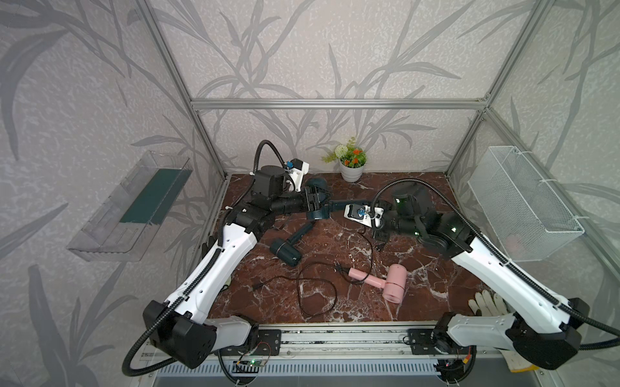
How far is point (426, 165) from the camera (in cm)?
125.6
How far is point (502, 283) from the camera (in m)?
0.416
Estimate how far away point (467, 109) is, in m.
1.005
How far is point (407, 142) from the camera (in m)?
1.139
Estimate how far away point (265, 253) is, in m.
0.950
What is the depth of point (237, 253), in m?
0.469
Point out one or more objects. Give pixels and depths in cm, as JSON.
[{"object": "white wire mesh basket", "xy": [526, 226], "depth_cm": 78.1}, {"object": "horizontal aluminium frame bar", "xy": [307, 104], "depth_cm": 98.3}, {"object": "white pot artificial flowers", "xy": [352, 160], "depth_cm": 107.0}]
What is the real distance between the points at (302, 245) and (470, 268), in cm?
64.5
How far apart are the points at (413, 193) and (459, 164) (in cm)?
88.7
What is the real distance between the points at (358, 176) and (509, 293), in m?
0.812
